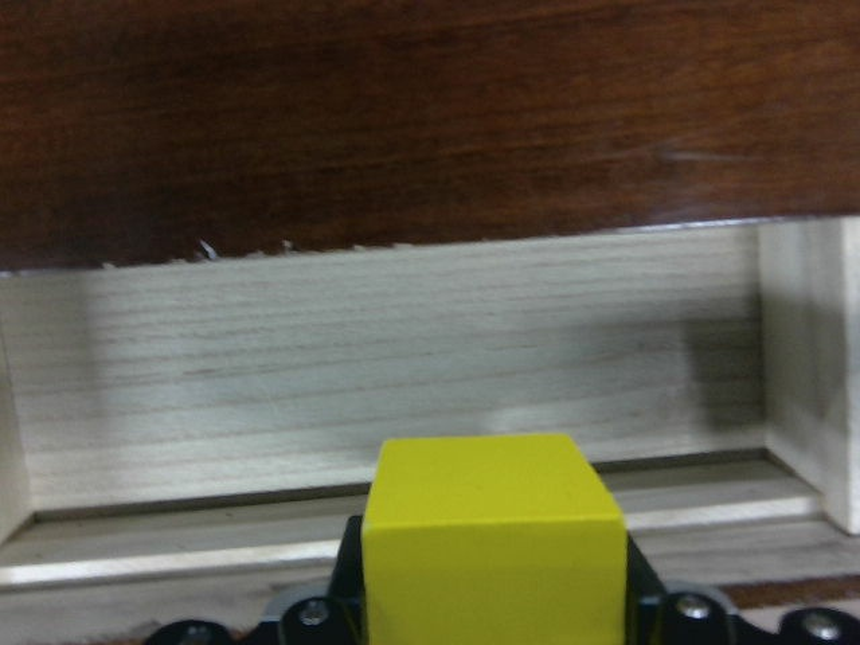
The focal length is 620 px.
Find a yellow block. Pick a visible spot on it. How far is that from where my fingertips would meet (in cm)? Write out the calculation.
Where the fingertips would meet: pixel (481, 547), depth ≈ 16.0 cm
Yellow block: pixel (493, 536), depth ≈ 12.0 cm
Forward = object depth − fingertip depth = 12.0 − 16.0 = -4.0 cm
Right of the fingertips ≈ -0.1 cm
Down from the fingertips ≈ -1.7 cm
Total distance = √(forward² + right² + down²) = √((-4.0)² + (-0.1)² + (-1.7)²) = 4.3 cm
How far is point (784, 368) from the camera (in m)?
0.202
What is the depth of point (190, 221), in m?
0.147
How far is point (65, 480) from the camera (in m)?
0.209
